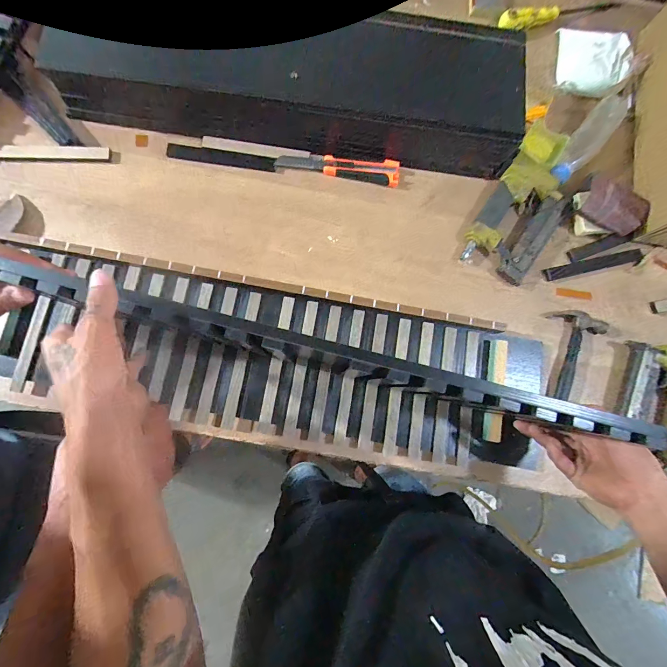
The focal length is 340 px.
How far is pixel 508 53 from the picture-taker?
51.3cm

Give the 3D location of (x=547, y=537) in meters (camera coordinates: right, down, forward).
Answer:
(0.949, 0.906, 1.528)

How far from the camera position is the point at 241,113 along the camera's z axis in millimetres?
548

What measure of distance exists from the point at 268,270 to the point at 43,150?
1.323ft

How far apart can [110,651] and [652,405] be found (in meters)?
0.735

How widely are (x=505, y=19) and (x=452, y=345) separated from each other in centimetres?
58.2

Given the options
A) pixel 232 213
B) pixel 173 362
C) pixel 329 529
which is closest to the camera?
pixel 329 529

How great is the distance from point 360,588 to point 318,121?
611 millimetres

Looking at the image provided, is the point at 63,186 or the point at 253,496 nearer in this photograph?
the point at 63,186

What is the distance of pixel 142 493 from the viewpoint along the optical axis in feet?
0.854

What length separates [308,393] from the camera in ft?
1.673

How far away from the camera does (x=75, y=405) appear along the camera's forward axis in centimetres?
24.4

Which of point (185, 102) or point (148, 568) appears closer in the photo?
point (148, 568)

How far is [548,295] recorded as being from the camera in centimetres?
57.2

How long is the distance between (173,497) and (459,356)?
1133 mm

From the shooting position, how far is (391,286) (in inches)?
22.13

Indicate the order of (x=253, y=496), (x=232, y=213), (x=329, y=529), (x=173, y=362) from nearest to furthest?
(x=329, y=529) → (x=173, y=362) → (x=232, y=213) → (x=253, y=496)

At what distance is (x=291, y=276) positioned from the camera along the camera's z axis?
54.3 centimetres

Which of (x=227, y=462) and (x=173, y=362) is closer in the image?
(x=173, y=362)

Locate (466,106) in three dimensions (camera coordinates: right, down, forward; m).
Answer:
(0.213, -0.363, 0.549)

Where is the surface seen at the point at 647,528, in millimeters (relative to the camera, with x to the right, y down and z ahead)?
(331, 205, 362)

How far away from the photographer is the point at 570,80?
587 millimetres

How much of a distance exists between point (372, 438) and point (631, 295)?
0.527 metres
